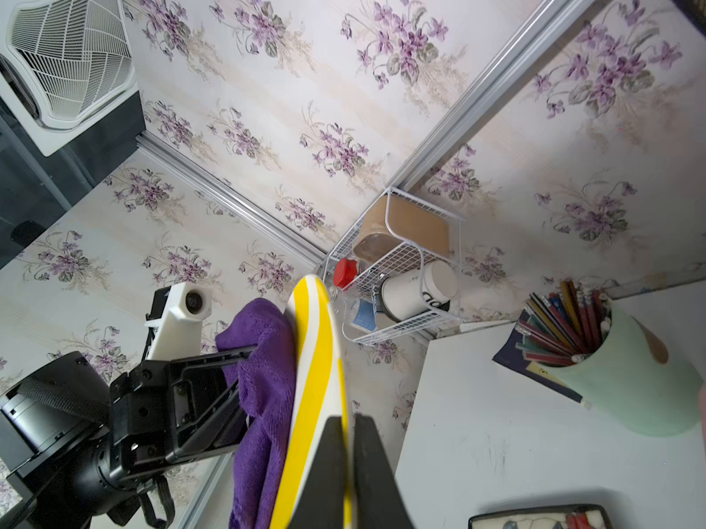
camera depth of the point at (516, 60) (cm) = 33.0
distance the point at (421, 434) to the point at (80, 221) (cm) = 89.1
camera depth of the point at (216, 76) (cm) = 53.1
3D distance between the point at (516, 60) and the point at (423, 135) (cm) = 16.3
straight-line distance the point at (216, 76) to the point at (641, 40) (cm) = 59.8
